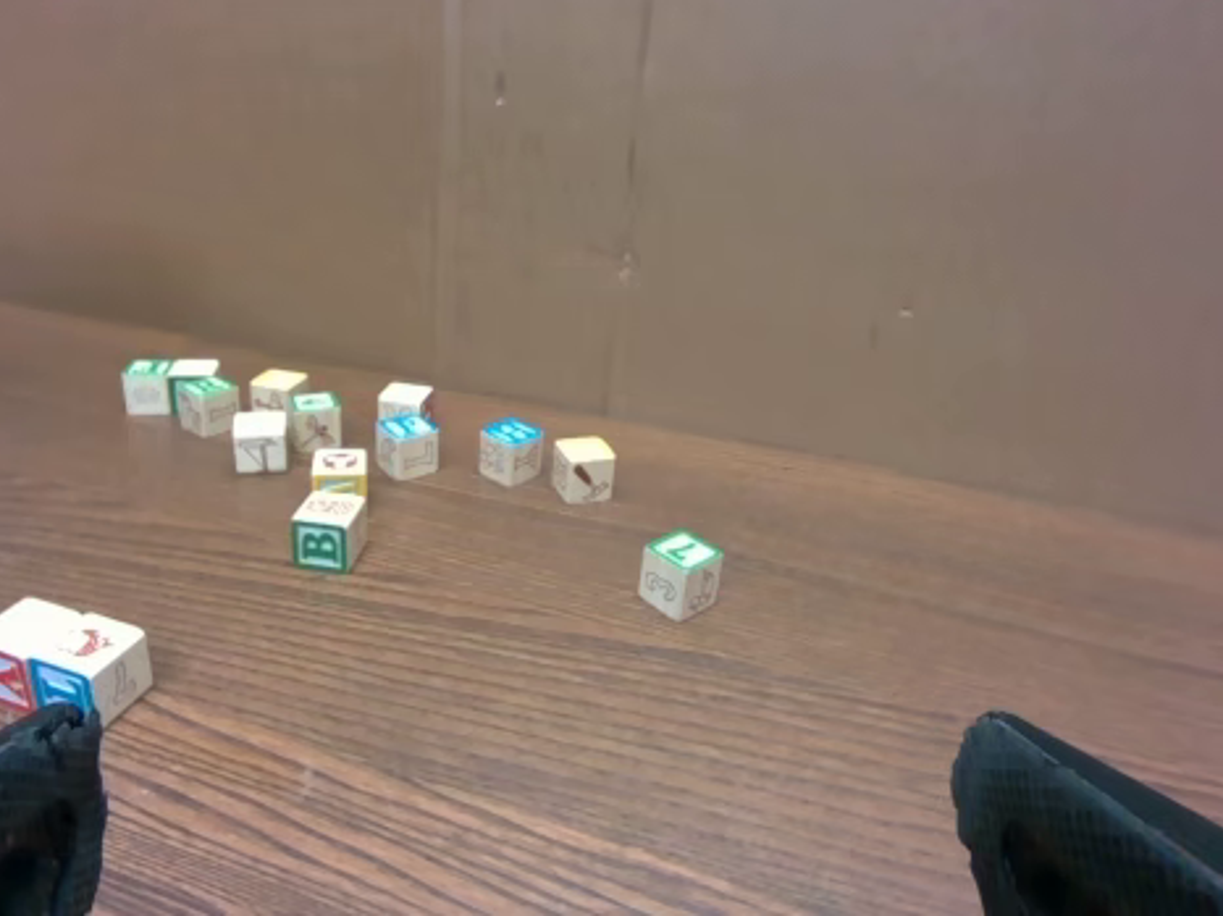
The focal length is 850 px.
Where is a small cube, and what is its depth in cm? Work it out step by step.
Location: (681, 560)
Endpoints: (644, 557), (714, 593)
Size in the image = √((714 − 644)² + (593 − 557)²) = 79 px
Actual size ≈ 4.0 cm
Depth = focal length × actual size / size in the image = 850 × 4.0 / 79 = 43.0 cm
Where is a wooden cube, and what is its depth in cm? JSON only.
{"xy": [583, 455], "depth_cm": 52.1}
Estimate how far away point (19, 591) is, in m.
0.410
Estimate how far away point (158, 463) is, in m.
0.539
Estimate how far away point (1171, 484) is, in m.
0.545
